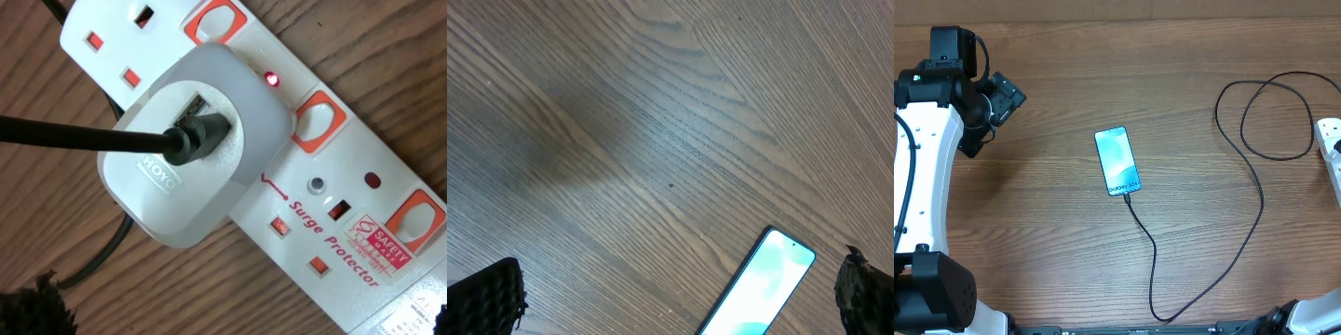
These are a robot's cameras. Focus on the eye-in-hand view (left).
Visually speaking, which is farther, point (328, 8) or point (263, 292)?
point (263, 292)

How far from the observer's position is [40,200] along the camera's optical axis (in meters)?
0.22

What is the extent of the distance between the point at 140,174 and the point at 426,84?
4.68 inches

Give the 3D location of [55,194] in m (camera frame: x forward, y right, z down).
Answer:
(0.213, -0.089, 0.014)

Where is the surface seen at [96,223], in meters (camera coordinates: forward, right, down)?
(0.209, -0.066, 0.030)

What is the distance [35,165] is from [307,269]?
154 mm

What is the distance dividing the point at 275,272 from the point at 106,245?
0.298 feet

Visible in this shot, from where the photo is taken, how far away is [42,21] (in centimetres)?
19.7

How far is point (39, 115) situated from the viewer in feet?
0.68

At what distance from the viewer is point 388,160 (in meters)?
0.14

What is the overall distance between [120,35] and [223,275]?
12.0 cm

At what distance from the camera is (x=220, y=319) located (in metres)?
0.20

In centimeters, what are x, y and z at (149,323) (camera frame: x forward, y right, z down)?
(21.1, -3.9, 8.5)

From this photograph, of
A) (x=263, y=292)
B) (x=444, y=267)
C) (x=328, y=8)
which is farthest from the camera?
(x=263, y=292)

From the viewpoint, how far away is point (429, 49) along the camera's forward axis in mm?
147

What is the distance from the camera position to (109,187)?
0.14 meters

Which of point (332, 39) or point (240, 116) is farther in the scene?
point (332, 39)

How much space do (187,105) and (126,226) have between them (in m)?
0.10

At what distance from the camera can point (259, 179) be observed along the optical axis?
151 millimetres

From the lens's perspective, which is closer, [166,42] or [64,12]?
[166,42]

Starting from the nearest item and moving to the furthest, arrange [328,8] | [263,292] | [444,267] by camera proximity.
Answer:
[444,267]
[328,8]
[263,292]

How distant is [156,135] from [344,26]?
0.11 m

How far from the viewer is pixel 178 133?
98 millimetres
